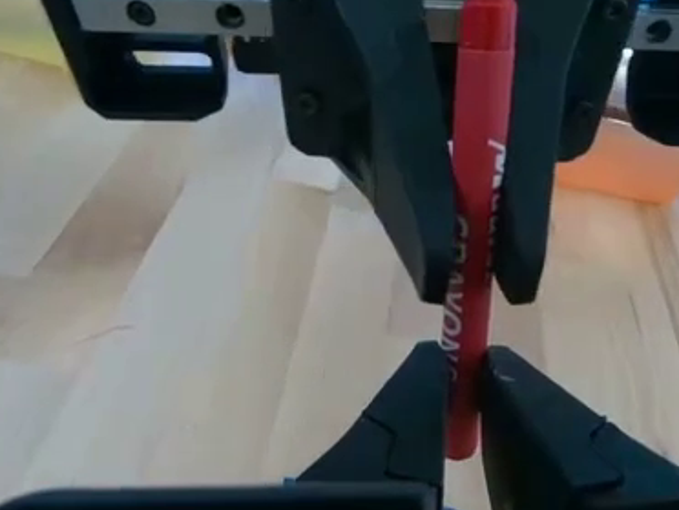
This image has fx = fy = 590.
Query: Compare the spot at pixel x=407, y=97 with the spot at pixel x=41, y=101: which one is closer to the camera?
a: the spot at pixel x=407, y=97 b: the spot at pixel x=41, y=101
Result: a
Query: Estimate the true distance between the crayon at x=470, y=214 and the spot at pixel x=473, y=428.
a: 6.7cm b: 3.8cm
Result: b
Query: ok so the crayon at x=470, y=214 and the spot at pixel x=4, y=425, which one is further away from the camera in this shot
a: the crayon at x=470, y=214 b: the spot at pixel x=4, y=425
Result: b
